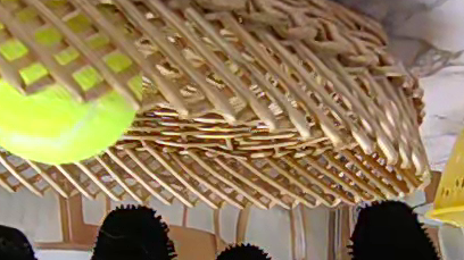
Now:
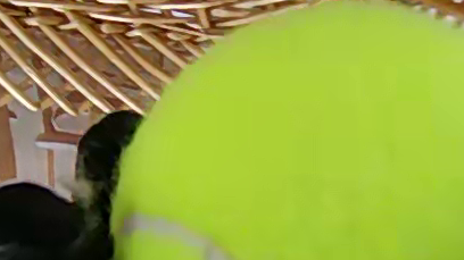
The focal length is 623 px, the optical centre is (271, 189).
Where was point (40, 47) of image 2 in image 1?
[123, 162]
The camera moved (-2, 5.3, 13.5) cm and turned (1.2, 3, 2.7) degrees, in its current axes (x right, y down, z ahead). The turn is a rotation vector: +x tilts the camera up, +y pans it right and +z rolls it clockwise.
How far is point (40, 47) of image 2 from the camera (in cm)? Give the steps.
Same point in image 1: (123, 162)
Lens distortion: small
Without the rotation = (123, 162) rotated by (-1.2, -3, -2.7) degrees = (87, 183)
Shift in y = 183 - 47 = 136 px
Pixels from centre = 183 - 189 = -6 px
Depth = (focal length * move down - pixels from centre * move ahead) / shift = (623 * 5.3 - (-6) * 13.5) / 136 = (3301.9 - (-81)) / 136 = 3382.9 / 136 = 24.9 cm
